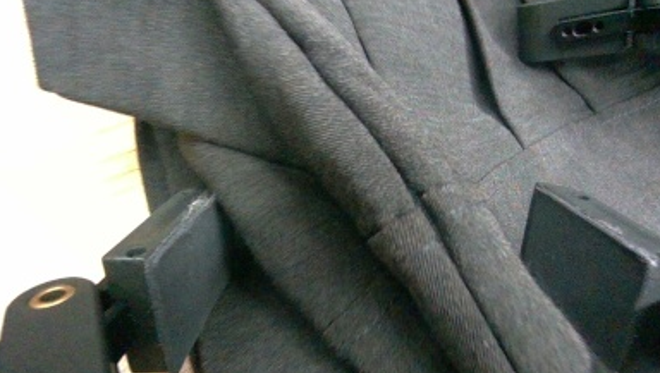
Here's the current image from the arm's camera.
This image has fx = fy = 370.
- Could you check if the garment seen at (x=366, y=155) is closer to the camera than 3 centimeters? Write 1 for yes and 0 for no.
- 0
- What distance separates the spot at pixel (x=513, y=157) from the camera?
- 12.2 centimeters
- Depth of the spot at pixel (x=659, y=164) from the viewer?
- 14.3 centimeters
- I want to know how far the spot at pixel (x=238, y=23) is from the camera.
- 7.9 centimeters
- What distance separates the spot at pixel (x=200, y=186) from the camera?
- 9.0 centimeters
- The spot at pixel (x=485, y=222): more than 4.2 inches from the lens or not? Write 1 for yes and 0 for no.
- 0
